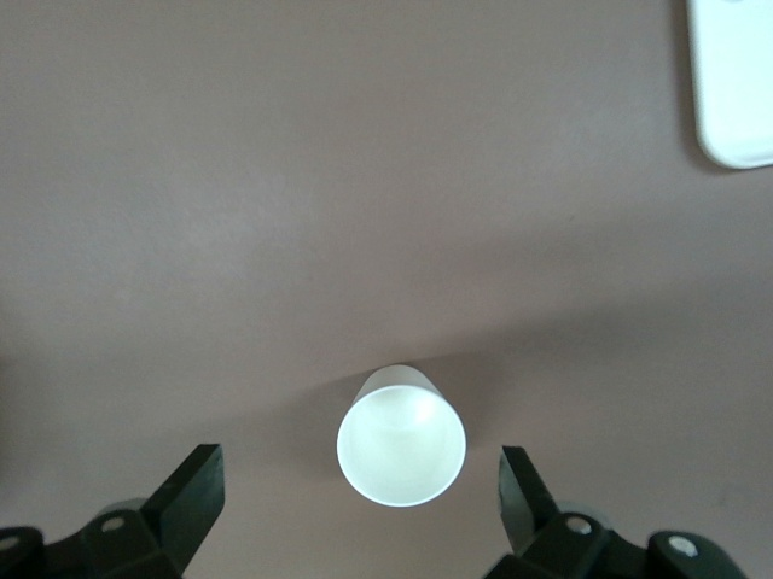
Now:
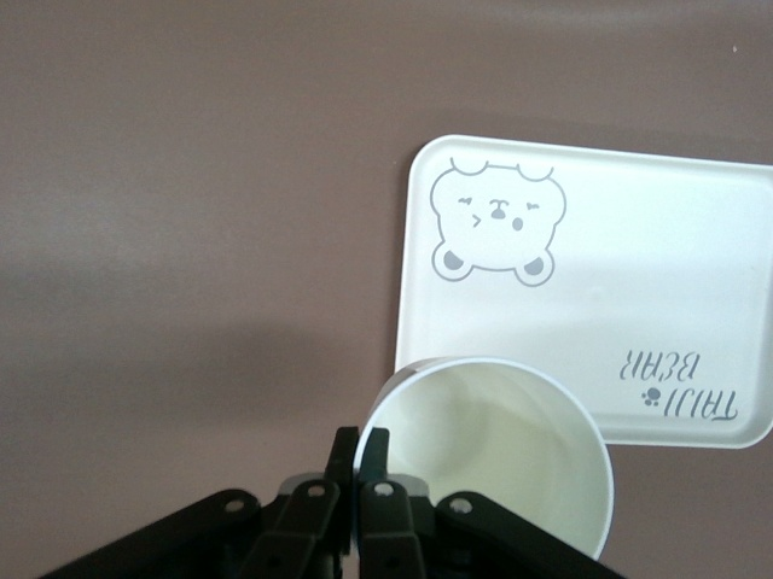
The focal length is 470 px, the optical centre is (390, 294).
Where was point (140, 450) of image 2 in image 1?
[454, 249]
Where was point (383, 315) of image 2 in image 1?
[669, 56]
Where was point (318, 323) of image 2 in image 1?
[604, 80]
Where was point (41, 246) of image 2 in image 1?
[325, 63]
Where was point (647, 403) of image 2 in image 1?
out of view
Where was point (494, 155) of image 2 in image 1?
out of view
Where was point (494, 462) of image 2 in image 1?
out of view
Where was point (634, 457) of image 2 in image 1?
out of view
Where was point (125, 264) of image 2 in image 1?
[406, 62]
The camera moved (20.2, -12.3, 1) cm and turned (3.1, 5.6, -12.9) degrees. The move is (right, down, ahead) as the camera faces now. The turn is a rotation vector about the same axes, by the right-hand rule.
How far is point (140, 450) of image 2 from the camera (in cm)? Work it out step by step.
Same point in image 1: (454, 249)
Lens distortion: small
With the camera's turn undone = (454, 249) rotated by (-3.1, -5.6, 12.9) degrees = (413, 285)
Disparity in x = 413 - 140 = 273 px
Pixels from centre = 413 - 390 = 23 px
Depth = (focal length * move right - pixels from centre * move ahead) / disparity = (470 * 20.2 - 23 * 1) / 273 = (9494 - 23) / 273 = 9471 / 273 = 34.7 cm
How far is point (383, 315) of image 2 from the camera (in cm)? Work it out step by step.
Same point in image 1: (669, 56)
Lens distortion: small
With the camera's turn undone = (669, 56) rotated by (-3.1, -5.6, 12.9) degrees = (644, 156)
Disparity in x = 644 - 383 = 261 px
Pixels from centre = 644 - 390 = 254 px
Depth = (focal length * move right - pixels from centre * move ahead) / disparity = (470 * 20.2 - 254 * 1) / 261 = (9494 - 254) / 261 = 9240 / 261 = 35.4 cm
